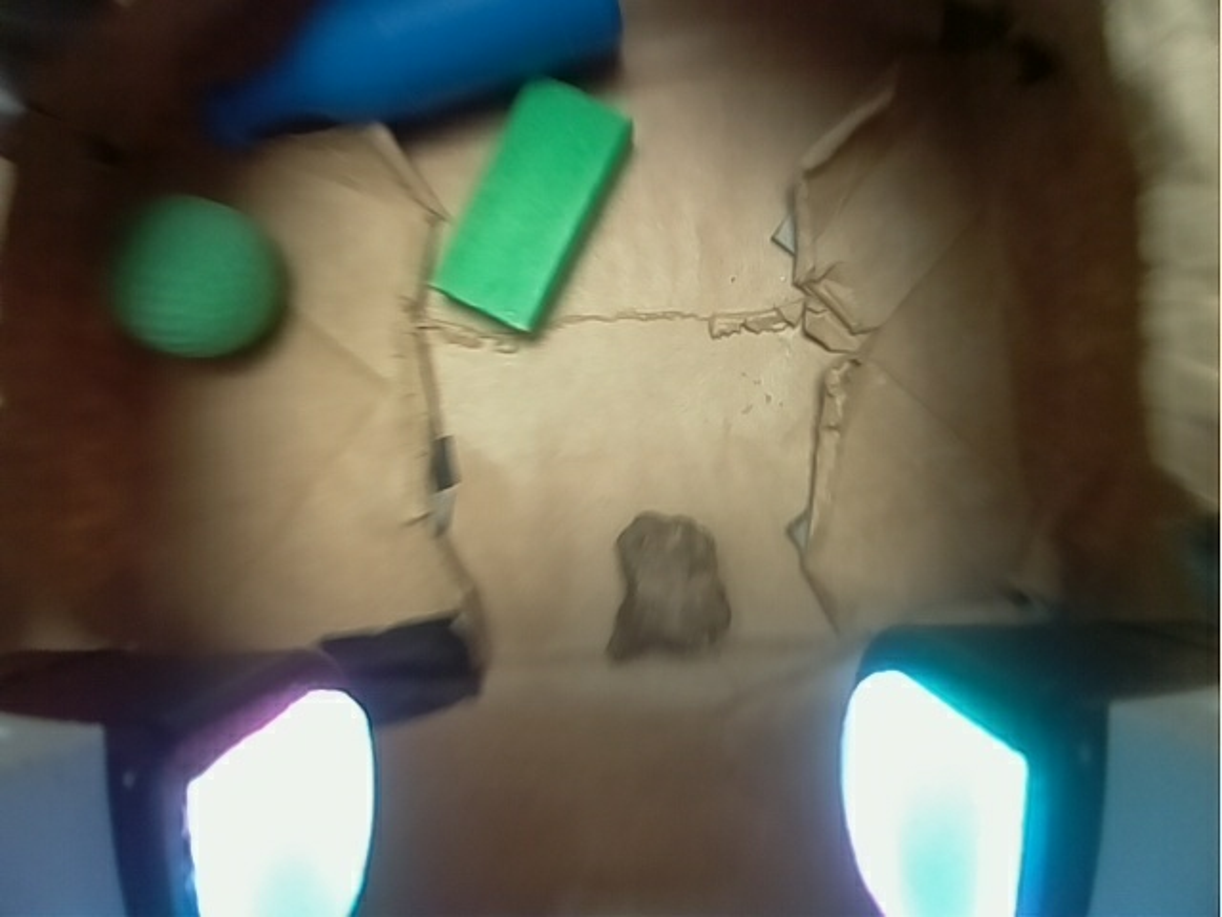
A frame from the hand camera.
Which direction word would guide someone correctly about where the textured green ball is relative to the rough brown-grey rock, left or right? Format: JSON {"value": "left"}
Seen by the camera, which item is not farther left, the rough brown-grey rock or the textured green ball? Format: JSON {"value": "the rough brown-grey rock"}
